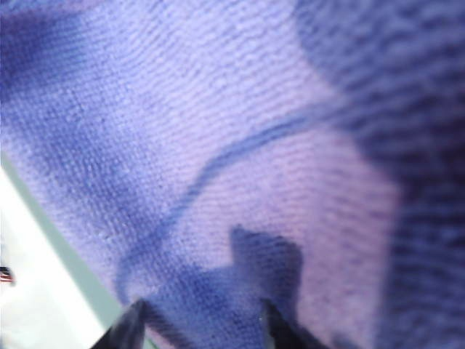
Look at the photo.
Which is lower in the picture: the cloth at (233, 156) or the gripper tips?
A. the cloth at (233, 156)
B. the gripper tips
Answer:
B
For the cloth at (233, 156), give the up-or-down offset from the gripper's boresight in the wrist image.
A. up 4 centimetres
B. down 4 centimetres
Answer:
A
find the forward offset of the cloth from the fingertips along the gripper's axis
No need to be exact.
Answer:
2 centimetres.
